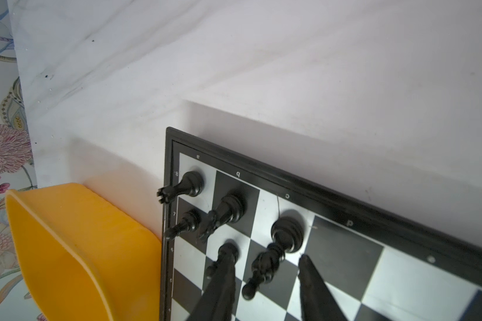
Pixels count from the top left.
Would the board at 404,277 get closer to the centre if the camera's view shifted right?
yes
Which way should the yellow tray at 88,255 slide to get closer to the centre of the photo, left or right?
right
